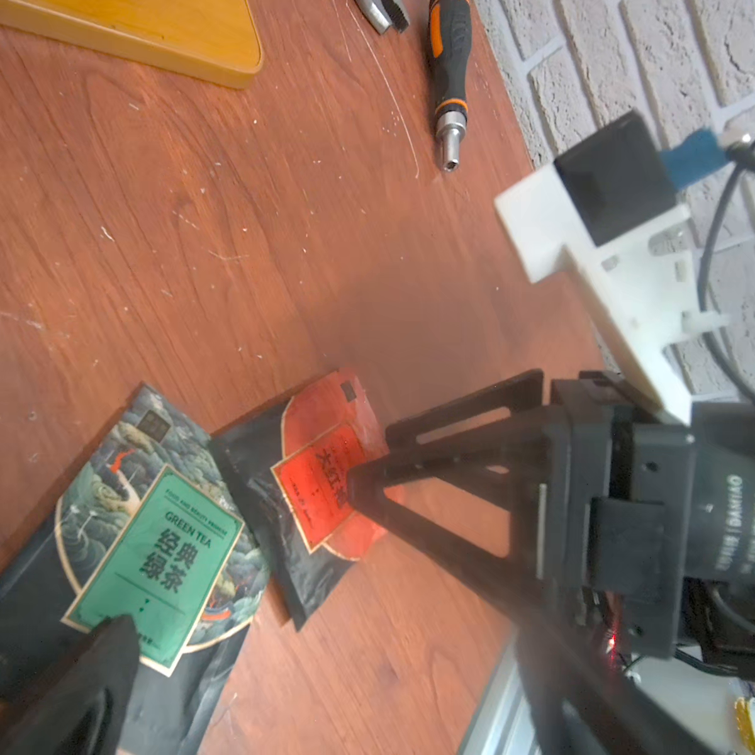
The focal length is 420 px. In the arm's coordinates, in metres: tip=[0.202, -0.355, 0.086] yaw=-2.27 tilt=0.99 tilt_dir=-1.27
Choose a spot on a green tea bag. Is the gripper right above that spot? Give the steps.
Green tea bag: at (155, 555)
Going straight down, the gripper lands at: (198, 594)
Error right in the picture ≈ -0.016 m
Error up in the picture ≈ 0.013 m
Picture right, in the arm's axes = (cos(yaw), sin(yaw)) = (cos(-2.27), sin(-2.27)) = (-0.644, -0.765)
Picture up, in the arm's axes = (-sin(yaw), cos(yaw)) = (0.765, -0.644)
Move = error right × picture right + error up × picture up = -0.016 × (-0.644, -0.765) + 0.013 × (0.765, -0.644) = (0.020, 0.004) m
Goal = tip + move = (0.202, -0.355) + (0.020, 0.004) = (0.222, -0.351) m
Distance to move = √(0.020² + 0.004²) = 0.02040 m
Lined up (within 0.02 m)? 0.02040 ≥ 0.02, so no
